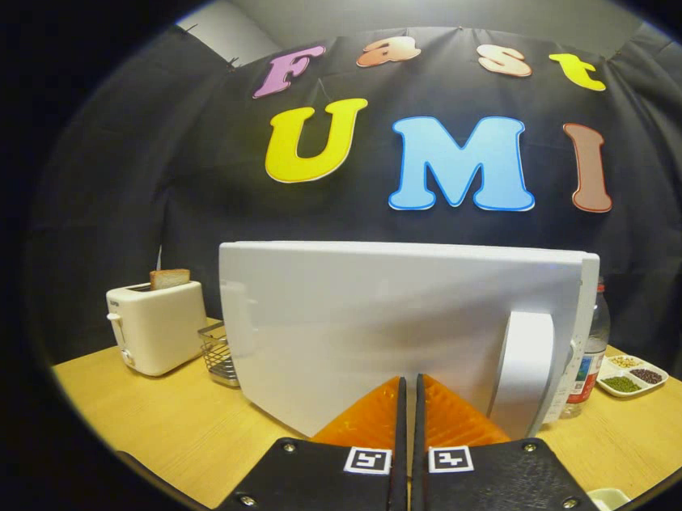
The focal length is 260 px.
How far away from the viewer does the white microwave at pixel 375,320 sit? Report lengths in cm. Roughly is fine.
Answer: 15 cm
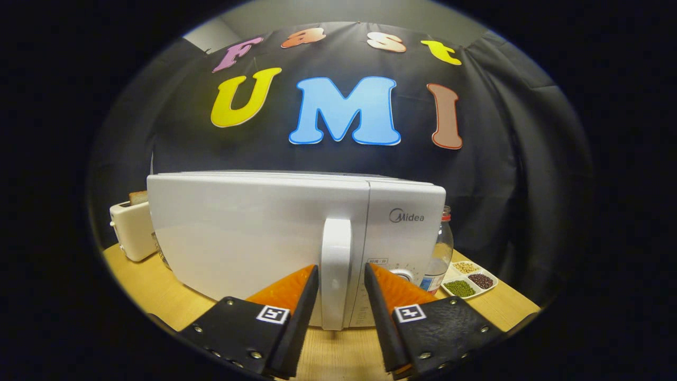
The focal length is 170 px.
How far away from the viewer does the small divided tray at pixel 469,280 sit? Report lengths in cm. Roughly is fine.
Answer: 26 cm
